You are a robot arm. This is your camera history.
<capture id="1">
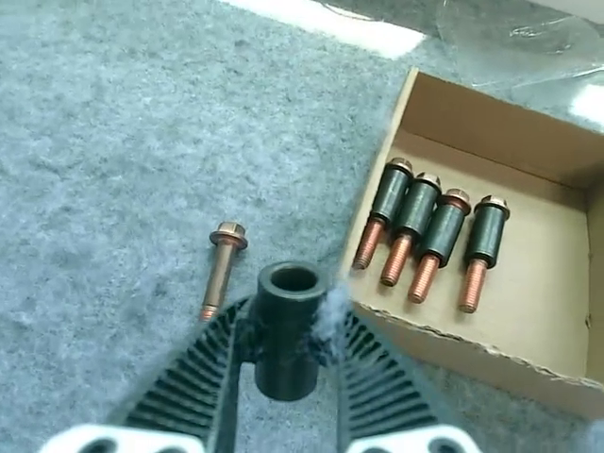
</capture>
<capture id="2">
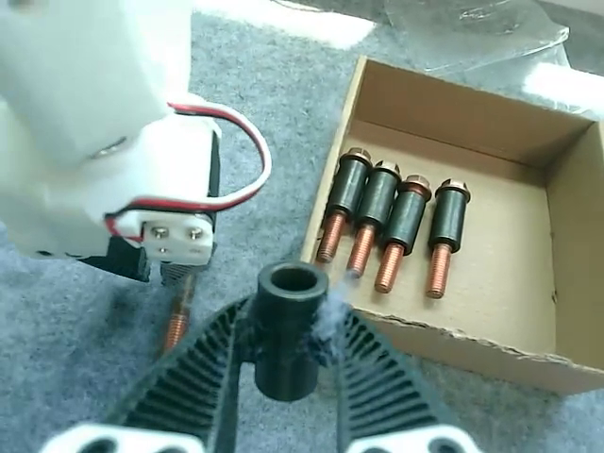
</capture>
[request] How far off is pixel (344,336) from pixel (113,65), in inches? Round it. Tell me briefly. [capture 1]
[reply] Close to 11 in.
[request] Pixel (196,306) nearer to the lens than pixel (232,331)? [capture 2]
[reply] No.
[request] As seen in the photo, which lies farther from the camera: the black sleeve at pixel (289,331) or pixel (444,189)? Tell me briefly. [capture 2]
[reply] Looks like pixel (444,189).
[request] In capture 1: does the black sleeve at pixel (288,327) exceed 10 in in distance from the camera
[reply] No.
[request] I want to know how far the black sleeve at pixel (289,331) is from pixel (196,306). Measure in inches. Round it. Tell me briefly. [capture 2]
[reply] Roughly 5 in.
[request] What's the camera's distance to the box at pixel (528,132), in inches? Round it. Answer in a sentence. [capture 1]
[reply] The camera is 10 in from the box at pixel (528,132).
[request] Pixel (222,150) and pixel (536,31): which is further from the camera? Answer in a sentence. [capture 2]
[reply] Pixel (536,31), it's more distant.
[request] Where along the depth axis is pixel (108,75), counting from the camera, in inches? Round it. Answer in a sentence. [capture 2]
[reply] I'd estimate 3 in.
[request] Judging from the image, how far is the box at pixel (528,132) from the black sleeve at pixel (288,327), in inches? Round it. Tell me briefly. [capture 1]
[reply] About 9 in.
